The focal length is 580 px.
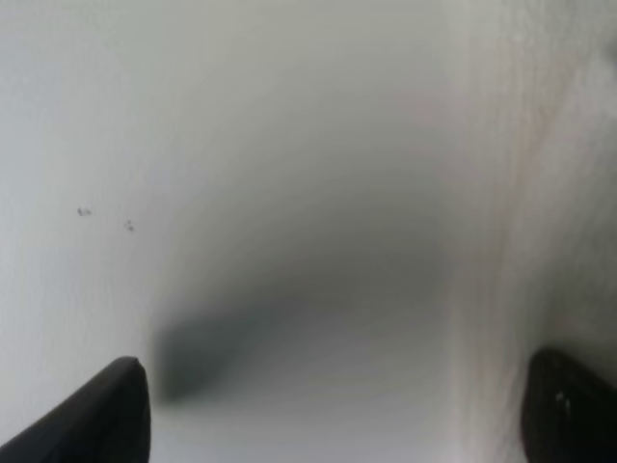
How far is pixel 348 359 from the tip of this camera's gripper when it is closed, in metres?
0.010

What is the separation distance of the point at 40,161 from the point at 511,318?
103 mm

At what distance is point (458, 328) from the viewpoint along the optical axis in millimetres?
131

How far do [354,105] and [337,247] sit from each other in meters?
0.030

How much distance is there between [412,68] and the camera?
0.370 feet

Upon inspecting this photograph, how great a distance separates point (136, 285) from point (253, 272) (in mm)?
25

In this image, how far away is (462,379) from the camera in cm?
13.4

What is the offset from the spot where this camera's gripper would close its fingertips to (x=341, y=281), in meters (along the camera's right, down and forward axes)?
(0.003, -0.020, 0.003)

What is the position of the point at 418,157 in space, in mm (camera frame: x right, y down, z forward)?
(21, -16, 119)

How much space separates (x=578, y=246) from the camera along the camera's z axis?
0.117 m

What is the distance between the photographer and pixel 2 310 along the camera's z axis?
0.128m

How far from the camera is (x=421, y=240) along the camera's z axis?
4.93 inches

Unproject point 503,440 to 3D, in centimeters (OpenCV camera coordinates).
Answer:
(4.2, 4.6, 13.2)

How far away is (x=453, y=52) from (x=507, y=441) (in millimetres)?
85

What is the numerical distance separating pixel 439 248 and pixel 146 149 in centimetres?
6.5

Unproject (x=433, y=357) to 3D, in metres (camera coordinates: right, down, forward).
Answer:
(0.027, 0.028, 0.133)

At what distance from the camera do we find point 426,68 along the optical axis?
4.44 inches

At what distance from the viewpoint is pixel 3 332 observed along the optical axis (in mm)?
129

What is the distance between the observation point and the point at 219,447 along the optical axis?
0.454 ft

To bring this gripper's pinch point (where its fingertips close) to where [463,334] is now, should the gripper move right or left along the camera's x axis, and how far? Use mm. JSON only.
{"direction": "right", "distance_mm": 30}
